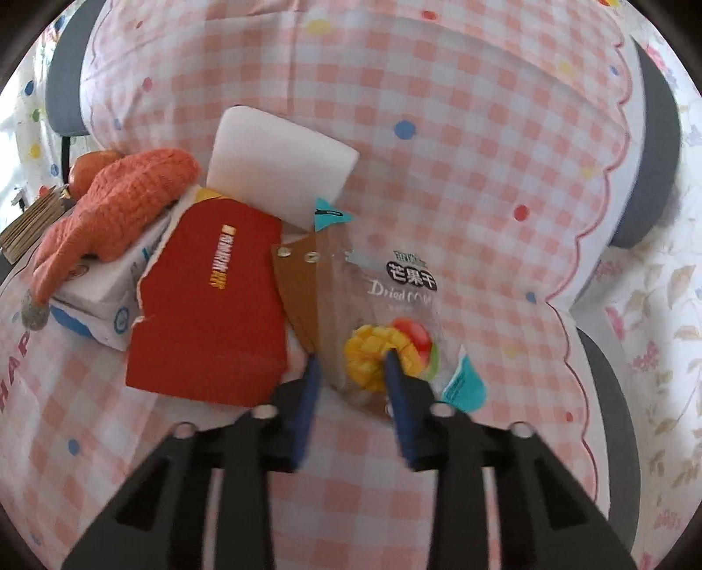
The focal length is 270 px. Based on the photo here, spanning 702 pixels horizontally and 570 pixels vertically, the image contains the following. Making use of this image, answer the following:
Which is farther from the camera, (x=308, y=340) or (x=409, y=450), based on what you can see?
(x=308, y=340)

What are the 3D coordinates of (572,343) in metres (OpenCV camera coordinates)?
(0.209, 0.044, 0.188)

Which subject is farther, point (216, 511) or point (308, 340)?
point (308, 340)

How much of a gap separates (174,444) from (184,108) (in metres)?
0.228

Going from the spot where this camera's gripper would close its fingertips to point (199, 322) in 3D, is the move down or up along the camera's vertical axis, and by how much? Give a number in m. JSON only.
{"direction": "up", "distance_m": 0.024}

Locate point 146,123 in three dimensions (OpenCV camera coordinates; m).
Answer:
(-0.187, -0.159, 0.157)

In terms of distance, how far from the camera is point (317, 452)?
0.342ft

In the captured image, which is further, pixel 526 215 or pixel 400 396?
pixel 526 215

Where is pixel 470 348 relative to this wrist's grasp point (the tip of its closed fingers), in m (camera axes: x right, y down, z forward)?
(0.080, -0.001, 0.038)

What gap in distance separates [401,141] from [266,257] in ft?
0.406

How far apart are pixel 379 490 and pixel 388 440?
26 millimetres

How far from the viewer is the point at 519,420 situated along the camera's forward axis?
135mm

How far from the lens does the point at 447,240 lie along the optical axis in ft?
0.702

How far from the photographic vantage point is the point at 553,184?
15.8 centimetres

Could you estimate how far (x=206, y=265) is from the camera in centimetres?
13.1

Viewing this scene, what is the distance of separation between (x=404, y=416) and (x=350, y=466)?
48 mm

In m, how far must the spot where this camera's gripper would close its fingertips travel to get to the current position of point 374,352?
0.018

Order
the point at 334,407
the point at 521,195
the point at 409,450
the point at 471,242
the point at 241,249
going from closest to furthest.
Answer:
the point at 409,450 < the point at 334,407 < the point at 241,249 < the point at 521,195 < the point at 471,242

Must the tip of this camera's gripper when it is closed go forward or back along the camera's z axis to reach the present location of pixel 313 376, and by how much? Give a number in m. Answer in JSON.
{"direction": "back", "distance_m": 0.027}

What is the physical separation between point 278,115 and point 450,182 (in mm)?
138

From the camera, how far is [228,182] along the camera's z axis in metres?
0.178

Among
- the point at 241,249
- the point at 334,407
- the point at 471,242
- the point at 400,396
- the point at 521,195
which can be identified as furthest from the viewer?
the point at 471,242

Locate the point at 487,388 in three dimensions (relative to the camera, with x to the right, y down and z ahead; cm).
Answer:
(8.7, 5.8, 14.8)

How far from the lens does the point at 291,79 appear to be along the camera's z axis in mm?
141

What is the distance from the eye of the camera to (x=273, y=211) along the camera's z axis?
193 mm

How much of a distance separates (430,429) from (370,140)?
18.1 centimetres

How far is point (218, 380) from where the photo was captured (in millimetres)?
106
